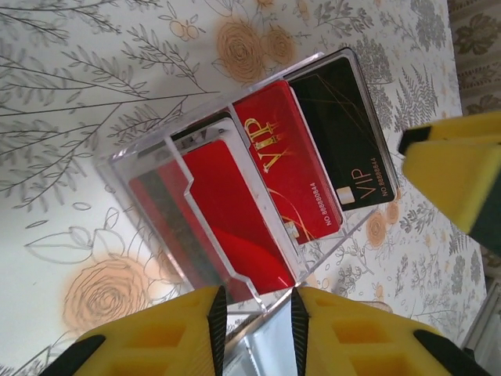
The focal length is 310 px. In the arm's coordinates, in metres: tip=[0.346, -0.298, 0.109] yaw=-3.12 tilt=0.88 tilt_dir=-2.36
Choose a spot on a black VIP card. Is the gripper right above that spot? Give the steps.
Black VIP card: at (340, 133)
Going straight down, the gripper lands at: (147, 268)
Offset right in the picture ≈ 0.078 m
Offset up in the picture ≈ 0.071 m
Picture right, in the arm's axes = (cos(yaw), sin(yaw)) = (cos(-3.12), sin(-3.12)) = (-1.000, -0.022)
Picture up, in the arm's axes = (-sin(yaw), cos(yaw)) = (0.022, -1.000)
Move = offset right × picture right + offset up × picture up = 0.078 × (-1.000, -0.022) + 0.071 × (0.022, -1.000) = (-0.076, -0.073) m
Goal = tip + move = (0.346, -0.298) + (-0.076, -0.073) = (0.270, -0.371) m
Length of the move = √((-0.076)² + (-0.073)²) = 0.105 m
Lined up (within 0.02 m)? 0.105 ≥ 0.02, so no
